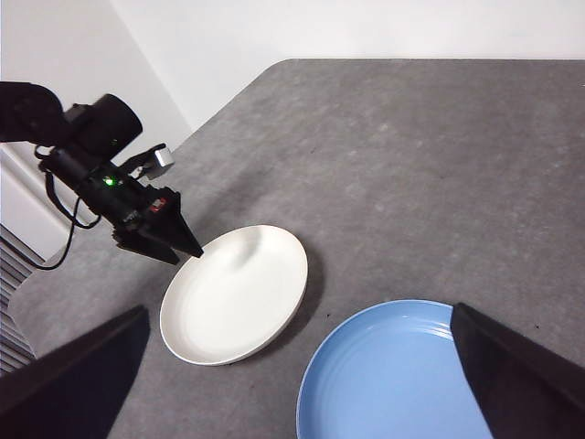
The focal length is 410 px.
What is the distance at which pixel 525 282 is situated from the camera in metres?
0.408

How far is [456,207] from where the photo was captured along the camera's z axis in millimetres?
502

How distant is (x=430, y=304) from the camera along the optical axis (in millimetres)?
402

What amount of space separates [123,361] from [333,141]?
61.6cm

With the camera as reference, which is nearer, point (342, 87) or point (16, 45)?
point (342, 87)

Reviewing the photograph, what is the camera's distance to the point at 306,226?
572 millimetres

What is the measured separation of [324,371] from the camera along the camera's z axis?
0.400 metres

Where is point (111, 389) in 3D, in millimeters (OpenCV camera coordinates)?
(-47, 42, 103)

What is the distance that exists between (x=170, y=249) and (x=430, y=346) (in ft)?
1.106

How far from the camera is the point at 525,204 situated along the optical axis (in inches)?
18.48

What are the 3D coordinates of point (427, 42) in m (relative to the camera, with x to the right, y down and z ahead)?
(0.233, -0.321, 0.756)

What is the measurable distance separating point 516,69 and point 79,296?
0.767 meters

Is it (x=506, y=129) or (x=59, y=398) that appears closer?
(x=59, y=398)

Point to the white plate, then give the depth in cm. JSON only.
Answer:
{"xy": [236, 294], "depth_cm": 52.4}

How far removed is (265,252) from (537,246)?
319mm

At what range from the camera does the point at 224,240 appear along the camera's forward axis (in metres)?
0.582

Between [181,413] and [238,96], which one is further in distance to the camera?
[238,96]

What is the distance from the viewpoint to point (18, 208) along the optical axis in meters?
1.235
